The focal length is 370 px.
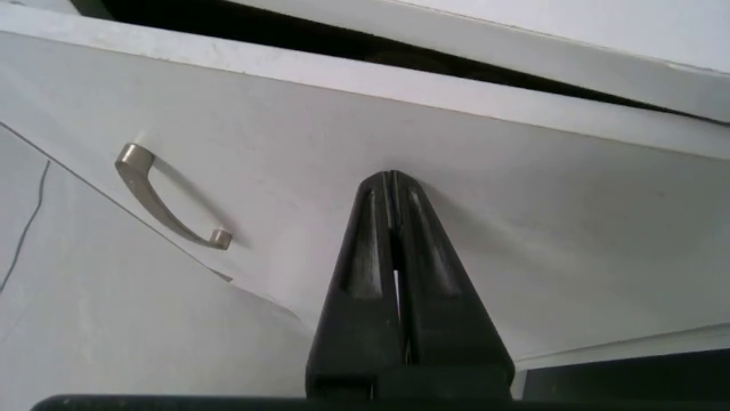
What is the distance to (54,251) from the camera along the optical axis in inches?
40.72

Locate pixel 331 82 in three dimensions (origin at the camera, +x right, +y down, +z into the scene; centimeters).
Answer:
(-1.0, -3.6, 11.2)

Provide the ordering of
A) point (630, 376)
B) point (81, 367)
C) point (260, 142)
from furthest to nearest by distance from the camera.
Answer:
point (81, 367)
point (630, 376)
point (260, 142)

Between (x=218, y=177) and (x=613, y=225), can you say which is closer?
(x=613, y=225)

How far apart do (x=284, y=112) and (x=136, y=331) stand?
104.1cm

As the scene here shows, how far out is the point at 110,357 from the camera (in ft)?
3.023

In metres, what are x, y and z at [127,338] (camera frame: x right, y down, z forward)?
(-0.595, 0.342, 0.935)

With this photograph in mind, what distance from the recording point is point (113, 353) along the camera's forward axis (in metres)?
0.924

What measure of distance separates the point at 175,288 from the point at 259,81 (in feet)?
3.297

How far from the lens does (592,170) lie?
0.349 ft

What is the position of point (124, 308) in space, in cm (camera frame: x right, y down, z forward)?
(-61.8, 27.5, 96.2)

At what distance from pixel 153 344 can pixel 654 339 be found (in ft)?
3.402

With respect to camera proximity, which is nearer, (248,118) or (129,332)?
(248,118)

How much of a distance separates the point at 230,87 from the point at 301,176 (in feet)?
0.164

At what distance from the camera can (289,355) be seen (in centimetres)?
89.6

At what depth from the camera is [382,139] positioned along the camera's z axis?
12.5cm

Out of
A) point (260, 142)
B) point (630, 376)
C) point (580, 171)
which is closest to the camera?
point (580, 171)

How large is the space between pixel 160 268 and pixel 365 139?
3.426 ft

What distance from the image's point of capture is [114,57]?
0.135m

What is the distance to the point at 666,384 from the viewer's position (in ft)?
1.280

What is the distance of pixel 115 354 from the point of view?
0.923 meters

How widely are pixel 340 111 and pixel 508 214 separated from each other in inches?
2.81
